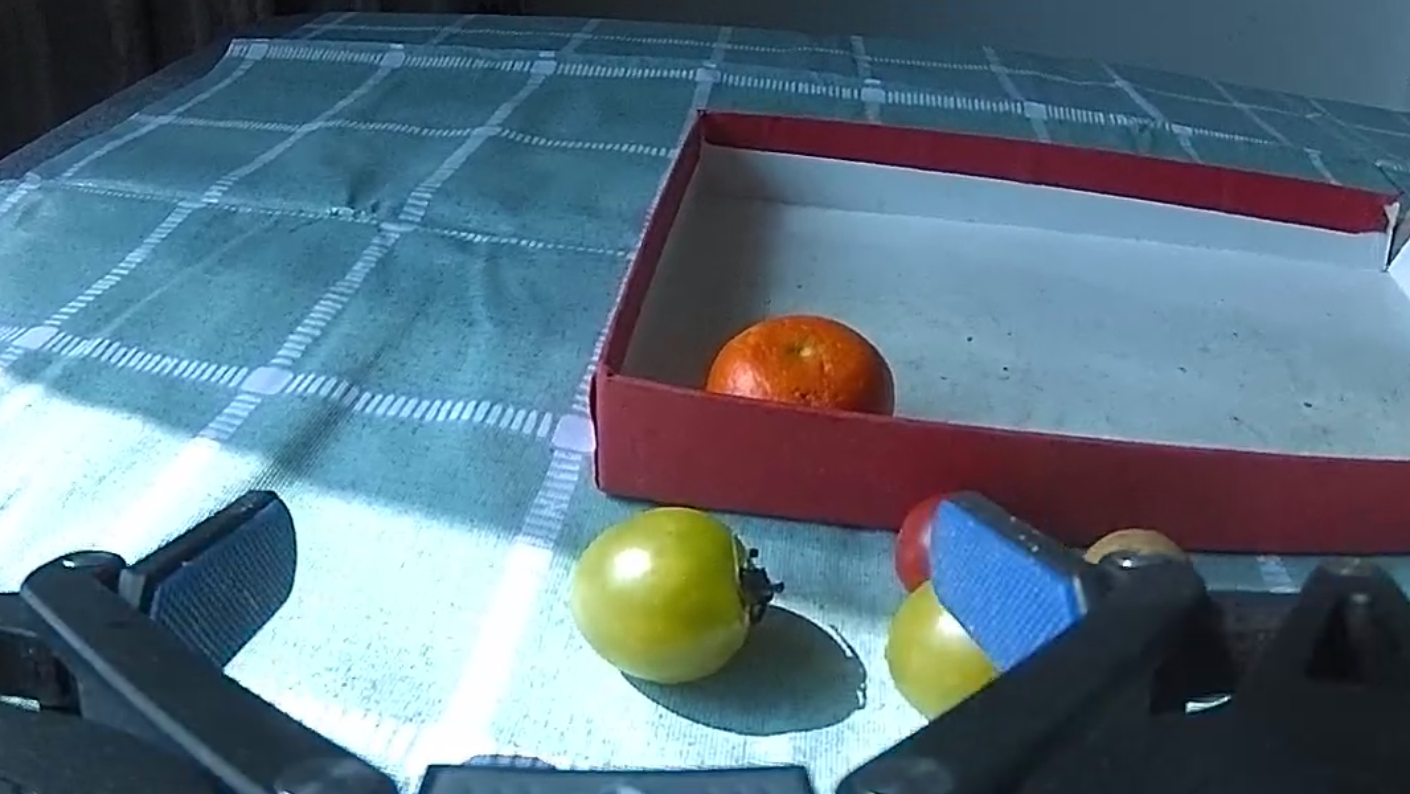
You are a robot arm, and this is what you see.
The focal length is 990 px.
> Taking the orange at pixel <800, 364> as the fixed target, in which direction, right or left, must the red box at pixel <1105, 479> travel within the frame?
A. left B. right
A.
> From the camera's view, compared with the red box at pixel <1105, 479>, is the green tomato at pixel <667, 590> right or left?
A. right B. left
B.
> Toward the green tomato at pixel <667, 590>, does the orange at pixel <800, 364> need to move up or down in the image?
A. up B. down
B.
